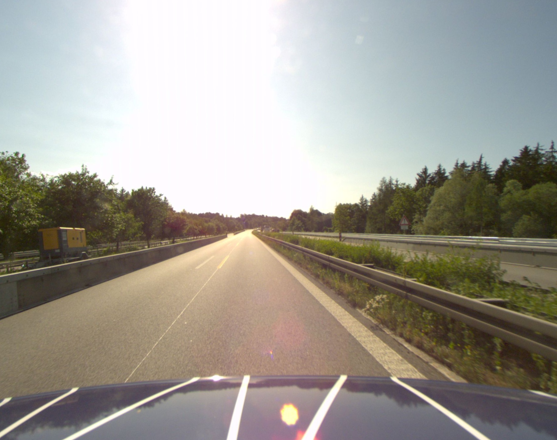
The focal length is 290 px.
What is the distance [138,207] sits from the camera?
112 feet

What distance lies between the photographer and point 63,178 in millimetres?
17869

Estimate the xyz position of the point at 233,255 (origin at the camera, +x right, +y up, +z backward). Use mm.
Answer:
(-3121, -2333, -18430)

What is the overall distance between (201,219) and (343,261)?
61110mm

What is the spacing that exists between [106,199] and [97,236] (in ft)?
12.8

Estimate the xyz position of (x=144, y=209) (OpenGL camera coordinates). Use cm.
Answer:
(-1657, 128, -3326)

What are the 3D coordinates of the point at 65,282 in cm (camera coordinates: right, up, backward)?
(-550, -160, -670)

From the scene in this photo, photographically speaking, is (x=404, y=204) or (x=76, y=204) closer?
(x=76, y=204)

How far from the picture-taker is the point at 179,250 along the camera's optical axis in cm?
1901

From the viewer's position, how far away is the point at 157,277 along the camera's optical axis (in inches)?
406

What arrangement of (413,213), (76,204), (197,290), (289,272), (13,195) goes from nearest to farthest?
(197,290)
(289,272)
(13,195)
(76,204)
(413,213)

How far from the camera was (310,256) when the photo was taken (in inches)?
437

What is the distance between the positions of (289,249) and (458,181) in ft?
149

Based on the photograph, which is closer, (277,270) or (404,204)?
(277,270)

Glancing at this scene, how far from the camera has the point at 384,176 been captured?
158ft

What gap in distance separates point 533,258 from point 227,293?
12.5 metres

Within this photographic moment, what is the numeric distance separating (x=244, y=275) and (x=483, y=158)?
83771 millimetres

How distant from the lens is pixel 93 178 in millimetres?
18835

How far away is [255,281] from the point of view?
923 centimetres

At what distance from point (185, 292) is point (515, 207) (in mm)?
48195

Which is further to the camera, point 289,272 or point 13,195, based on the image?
point 13,195

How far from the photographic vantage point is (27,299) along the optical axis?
5421 mm

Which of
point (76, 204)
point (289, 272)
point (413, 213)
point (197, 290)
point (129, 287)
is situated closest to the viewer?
point (197, 290)
